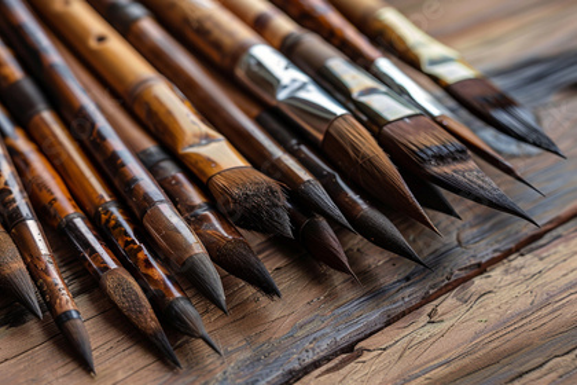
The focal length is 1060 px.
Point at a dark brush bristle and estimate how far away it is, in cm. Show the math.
Position in the image: (444, 162)
Edge pixels: (386, 125), (535, 223)
Apparent size = sqrt((535 - 386)^2 + (223 - 125)^2) = 178 px
Real size ≈ 5.6 cm
Depth = focal length * real size / apparent size = 1060 * 5.6 / 178 = 33.3 cm
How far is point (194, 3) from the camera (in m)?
0.41
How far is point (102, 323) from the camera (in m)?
0.32
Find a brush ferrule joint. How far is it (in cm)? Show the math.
Position in the image: (287, 90)
Edge pixels: (243, 55), (330, 123)
Apparent size = sqrt((330 - 243)^2 + (123 - 55)^2) = 110 px
Real size ≈ 3.8 cm
Depth = focal length * real size / apparent size = 1060 * 3.8 / 110 = 36.6 cm
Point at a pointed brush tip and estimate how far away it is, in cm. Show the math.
Position in the image: (205, 278)
Edge pixels: (190, 257), (227, 311)
Apparent size = sqrt((227 - 190)^2 + (311 - 257)^2) = 65 px
Real size ≈ 1.9 cm
Depth = focal length * real size / apparent size = 1060 * 1.9 / 65 = 31.0 cm
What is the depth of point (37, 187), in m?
0.34
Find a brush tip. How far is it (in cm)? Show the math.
Position in the image: (502, 112)
Edge pixels: (454, 83), (563, 154)
Apparent size = sqrt((563 - 454)^2 + (154 - 83)^2) = 130 px
Real size ≈ 4.5 cm
Depth = focal length * real size / apparent size = 1060 * 4.5 / 130 = 36.7 cm
